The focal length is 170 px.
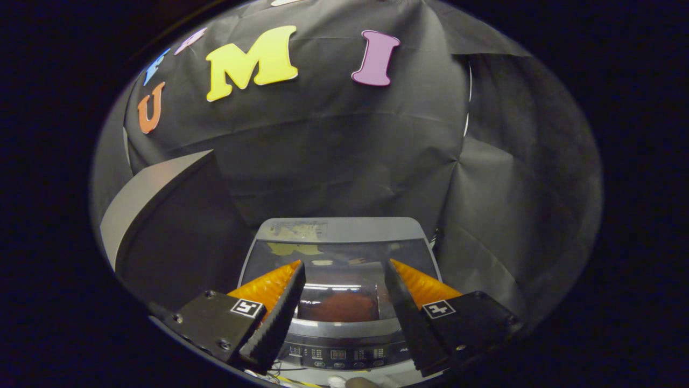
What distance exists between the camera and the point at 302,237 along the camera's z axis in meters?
0.330

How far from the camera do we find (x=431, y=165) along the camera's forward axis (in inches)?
24.01

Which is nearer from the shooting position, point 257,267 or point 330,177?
point 257,267

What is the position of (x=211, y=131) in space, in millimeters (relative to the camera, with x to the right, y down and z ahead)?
(-538, -290, 463)

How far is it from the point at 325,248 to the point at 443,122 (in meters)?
0.595

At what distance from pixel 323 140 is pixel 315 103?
6.51 inches

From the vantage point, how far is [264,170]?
25.43 inches

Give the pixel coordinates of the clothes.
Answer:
(339, 305)

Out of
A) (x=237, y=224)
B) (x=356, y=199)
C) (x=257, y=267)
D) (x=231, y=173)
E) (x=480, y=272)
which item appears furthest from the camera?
(x=356, y=199)

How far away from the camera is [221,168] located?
58.8 cm

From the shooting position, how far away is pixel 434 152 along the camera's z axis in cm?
57.4

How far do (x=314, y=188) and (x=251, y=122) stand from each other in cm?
42.4

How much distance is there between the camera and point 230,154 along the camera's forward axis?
556mm

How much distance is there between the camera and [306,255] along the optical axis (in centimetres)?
30.7

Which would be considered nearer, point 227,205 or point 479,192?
point 227,205

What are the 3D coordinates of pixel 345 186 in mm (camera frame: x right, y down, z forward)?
(-16, -48, 774)

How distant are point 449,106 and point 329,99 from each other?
1.389 ft

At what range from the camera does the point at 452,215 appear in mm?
629
